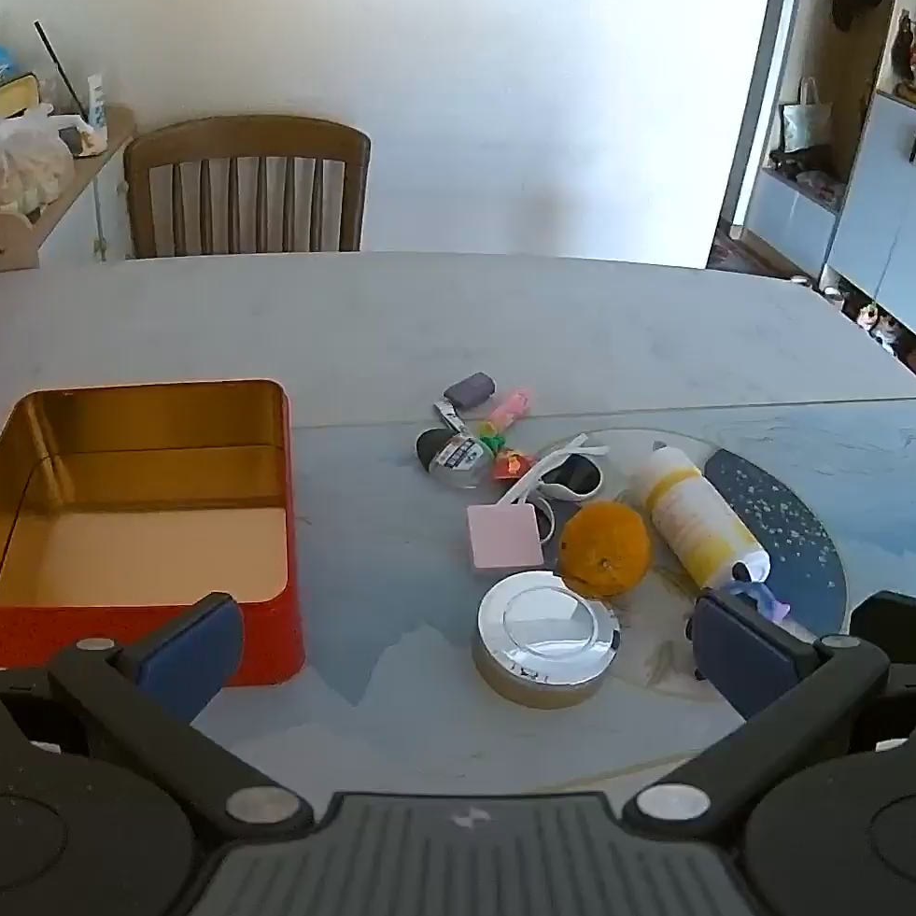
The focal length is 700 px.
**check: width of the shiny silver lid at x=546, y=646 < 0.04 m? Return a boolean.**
false

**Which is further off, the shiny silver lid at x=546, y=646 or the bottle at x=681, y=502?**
the bottle

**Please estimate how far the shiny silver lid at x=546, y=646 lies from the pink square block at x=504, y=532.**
around 0.089 m

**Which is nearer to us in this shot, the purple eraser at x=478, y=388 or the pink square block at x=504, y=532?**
the pink square block

